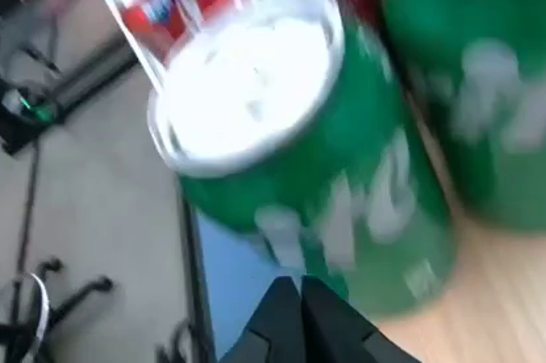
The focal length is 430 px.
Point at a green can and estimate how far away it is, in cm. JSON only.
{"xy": [282, 122], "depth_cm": 9.1}
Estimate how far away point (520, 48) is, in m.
0.083
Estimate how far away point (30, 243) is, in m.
2.024
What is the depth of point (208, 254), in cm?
31.0
